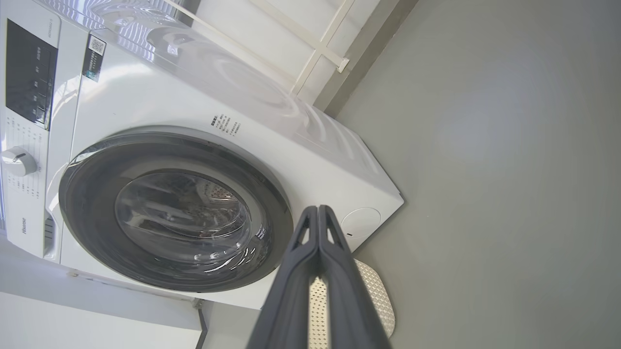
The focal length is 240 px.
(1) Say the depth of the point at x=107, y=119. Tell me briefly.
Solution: That's 35.4 cm.
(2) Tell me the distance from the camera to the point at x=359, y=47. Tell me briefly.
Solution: Roughly 107.9 cm.
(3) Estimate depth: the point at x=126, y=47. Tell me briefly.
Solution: Looks like 31.8 cm.
